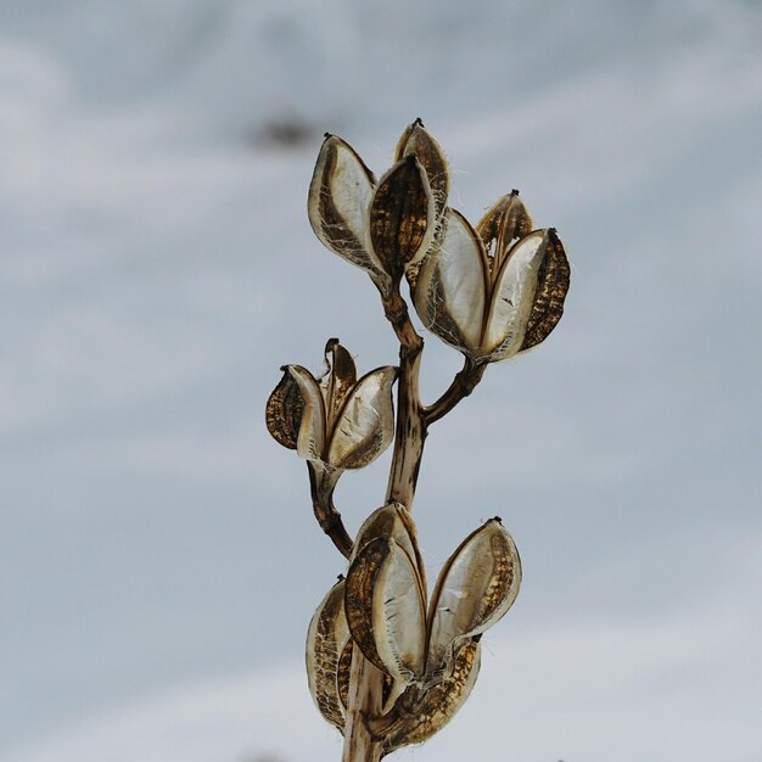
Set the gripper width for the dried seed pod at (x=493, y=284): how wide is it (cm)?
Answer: Roughly 3.8 centimeters
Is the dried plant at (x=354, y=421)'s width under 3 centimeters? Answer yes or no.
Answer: No
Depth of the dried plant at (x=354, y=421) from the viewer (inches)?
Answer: Roughly 17.5 inches
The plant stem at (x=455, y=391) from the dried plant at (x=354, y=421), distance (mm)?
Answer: Roughly 26 millimeters
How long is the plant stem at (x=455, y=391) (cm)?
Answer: Roughly 2.1 centimeters
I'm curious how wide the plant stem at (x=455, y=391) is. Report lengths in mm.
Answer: Roughly 5 millimeters
